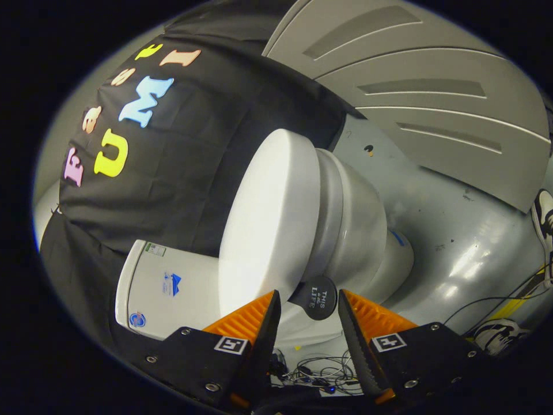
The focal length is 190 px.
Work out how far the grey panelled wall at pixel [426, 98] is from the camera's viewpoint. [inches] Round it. About 6 inches from the camera.
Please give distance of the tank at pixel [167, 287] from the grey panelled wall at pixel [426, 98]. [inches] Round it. The distance is about 28 inches.
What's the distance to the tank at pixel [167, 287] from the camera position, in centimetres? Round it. The depth is 40 centimetres.
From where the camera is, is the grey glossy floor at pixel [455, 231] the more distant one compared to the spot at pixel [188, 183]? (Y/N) N.
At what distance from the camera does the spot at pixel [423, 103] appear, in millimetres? 164 millimetres or so.
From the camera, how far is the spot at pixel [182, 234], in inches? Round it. The spot at pixel [182, 234] sits about 44 inches away.
